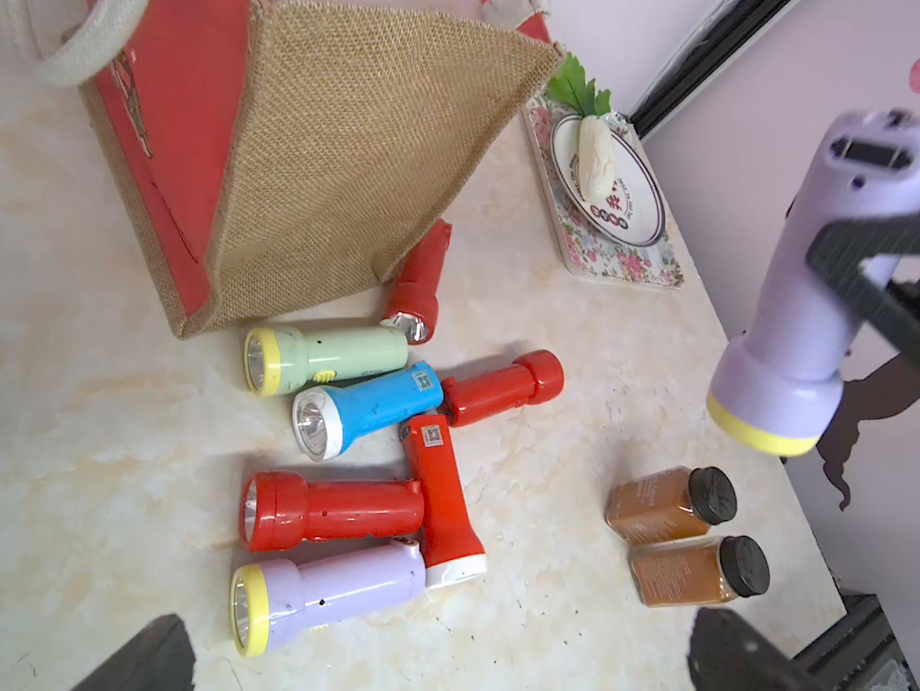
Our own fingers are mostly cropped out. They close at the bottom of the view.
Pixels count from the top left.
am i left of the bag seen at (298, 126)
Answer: No.
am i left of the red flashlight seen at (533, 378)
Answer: Yes.
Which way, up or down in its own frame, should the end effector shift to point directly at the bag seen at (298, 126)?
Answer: Up.
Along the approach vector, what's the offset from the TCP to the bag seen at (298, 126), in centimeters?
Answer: 20.8 cm.
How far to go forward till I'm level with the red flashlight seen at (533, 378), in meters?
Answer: 0.349 m.
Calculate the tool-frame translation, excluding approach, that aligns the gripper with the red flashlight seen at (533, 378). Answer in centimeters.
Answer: 8.7 cm right; 14.6 cm down.
